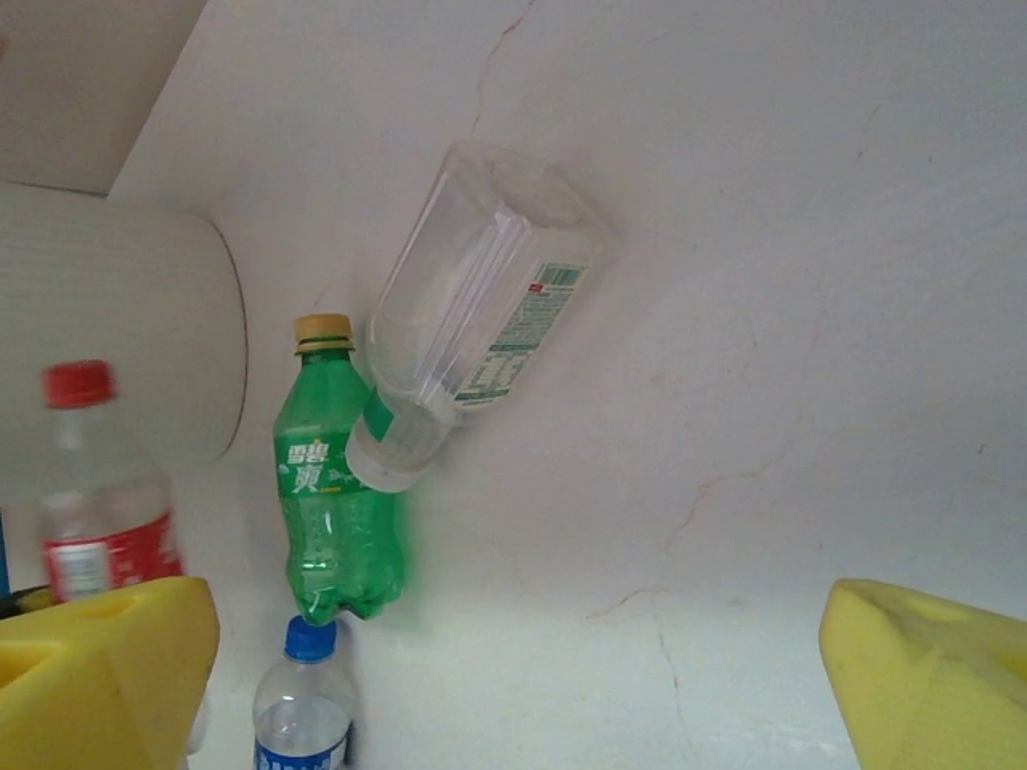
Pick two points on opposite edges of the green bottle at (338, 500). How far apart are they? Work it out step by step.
Actual span ~ 15.5 cm
Edge pixels: (320, 315), (350, 609)
Span in pixels = sqrt((350 - 320)**2 + (609 - 315)**2) = 296 px
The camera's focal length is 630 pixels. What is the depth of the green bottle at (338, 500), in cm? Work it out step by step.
Distance = focal length * actual span / span in pixels = 630 * 15.5 / 296 = 33.0 cm
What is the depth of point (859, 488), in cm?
18.7
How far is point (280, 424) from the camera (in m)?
0.330
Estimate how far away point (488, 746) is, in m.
0.315
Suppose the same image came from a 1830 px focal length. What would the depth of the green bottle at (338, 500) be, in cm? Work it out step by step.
Distance = focal length * actual span / span in pixels = 1830 * 15.5 / 296 = 95.8 cm
